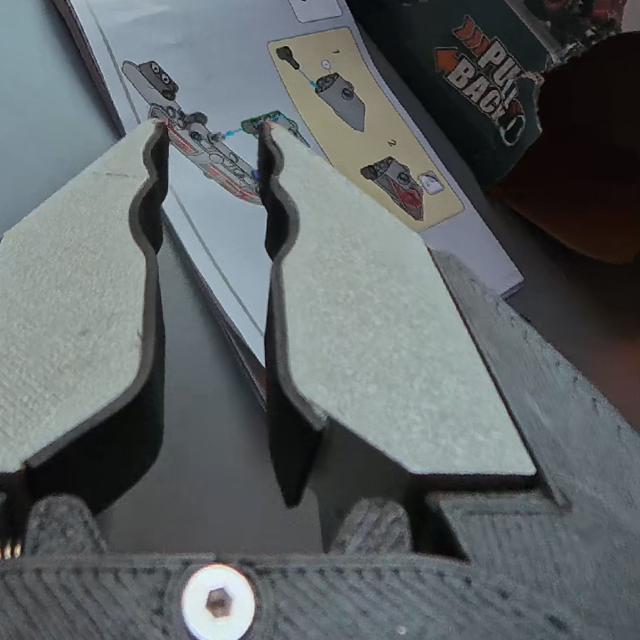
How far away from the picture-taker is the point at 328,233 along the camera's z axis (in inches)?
3.90

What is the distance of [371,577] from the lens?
0.06 metres

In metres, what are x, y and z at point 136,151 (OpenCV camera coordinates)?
(-0.036, -0.033, 0.112)

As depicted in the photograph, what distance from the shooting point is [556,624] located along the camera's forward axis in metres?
0.06

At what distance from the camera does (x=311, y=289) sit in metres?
0.09

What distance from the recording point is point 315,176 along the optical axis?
11.1cm

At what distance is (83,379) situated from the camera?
7.3 centimetres

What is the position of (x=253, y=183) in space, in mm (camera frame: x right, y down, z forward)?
(-25, -50, 212)

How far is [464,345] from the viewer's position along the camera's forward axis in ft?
0.28

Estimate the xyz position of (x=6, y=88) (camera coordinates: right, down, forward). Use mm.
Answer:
(-104, -76, 177)

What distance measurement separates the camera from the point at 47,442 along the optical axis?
0.218 feet

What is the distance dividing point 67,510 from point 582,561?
0.05 m

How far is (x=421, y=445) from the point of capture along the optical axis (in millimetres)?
74

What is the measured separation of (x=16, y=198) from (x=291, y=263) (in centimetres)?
12.0
